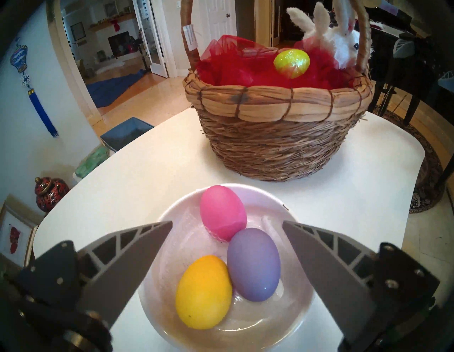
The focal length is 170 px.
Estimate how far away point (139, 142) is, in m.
0.326
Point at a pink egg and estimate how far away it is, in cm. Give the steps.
Position in the image: (222, 216)
Edge pixels: (204, 226), (239, 197)
Size in the image = sqrt((239 - 204)**2 + (226 - 197)**2) = 45 px
True size ~ 3.9 cm
Depth = focal length * true size / size in the image = 170 * 3.9 / 45 = 14.7 cm
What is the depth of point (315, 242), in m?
0.080
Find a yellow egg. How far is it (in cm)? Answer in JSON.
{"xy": [204, 291], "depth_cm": 10.8}
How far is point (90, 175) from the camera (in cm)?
27.7
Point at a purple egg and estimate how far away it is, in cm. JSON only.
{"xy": [253, 264], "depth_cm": 11.8}
